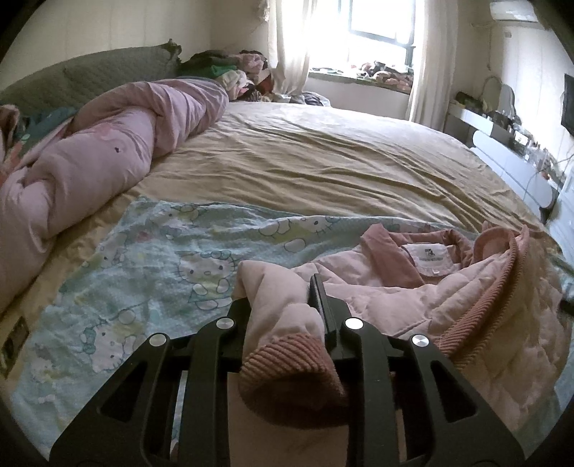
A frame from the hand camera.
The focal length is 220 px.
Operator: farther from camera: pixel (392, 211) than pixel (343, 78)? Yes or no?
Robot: No.
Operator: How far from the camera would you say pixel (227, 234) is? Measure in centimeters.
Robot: 37.3 centimetres.
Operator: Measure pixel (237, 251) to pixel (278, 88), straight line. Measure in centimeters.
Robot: 214.9 centimetres.
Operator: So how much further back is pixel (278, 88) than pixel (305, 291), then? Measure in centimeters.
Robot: 182.1 centimetres.
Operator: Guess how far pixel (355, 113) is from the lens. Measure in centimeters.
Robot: 119.5 centimetres.
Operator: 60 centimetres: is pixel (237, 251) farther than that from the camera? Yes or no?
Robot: No.
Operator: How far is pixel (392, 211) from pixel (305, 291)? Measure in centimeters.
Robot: 40.0 centimetres.
